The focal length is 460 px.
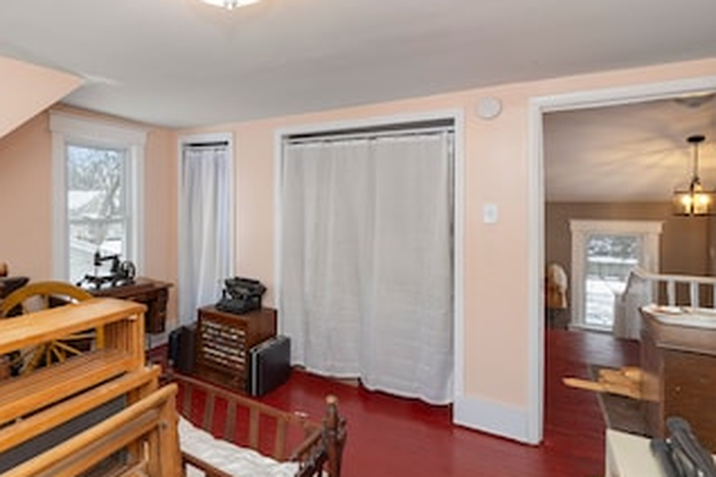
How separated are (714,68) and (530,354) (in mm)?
1653

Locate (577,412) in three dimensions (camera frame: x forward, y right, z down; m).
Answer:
(3.59, 1.24, 1.09)

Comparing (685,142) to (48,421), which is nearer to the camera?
(48,421)

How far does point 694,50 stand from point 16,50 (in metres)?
3.04

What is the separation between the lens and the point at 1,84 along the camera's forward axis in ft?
5.47

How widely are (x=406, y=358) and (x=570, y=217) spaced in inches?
189

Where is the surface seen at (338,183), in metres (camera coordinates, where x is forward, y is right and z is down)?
(3.56, -0.23, -0.42)

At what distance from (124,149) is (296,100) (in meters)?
1.54

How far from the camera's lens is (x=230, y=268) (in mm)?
3799

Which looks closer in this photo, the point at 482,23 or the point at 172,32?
the point at 172,32

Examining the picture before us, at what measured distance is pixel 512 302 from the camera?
3.15 metres

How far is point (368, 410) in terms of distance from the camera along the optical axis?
3.28m

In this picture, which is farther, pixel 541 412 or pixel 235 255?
pixel 235 255

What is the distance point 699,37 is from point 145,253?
3471 mm

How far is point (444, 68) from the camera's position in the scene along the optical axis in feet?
8.50

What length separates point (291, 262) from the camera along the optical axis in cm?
369

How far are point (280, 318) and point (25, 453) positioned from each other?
276cm

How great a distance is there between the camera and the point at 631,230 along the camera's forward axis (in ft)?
24.1

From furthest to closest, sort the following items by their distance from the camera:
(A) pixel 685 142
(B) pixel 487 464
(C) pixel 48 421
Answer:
(A) pixel 685 142 > (B) pixel 487 464 > (C) pixel 48 421

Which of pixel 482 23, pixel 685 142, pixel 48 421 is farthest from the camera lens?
pixel 685 142

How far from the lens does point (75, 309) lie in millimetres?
1108

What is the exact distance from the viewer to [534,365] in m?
3.12

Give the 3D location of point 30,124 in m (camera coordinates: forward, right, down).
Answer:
(2.40, -2.07, -0.73)
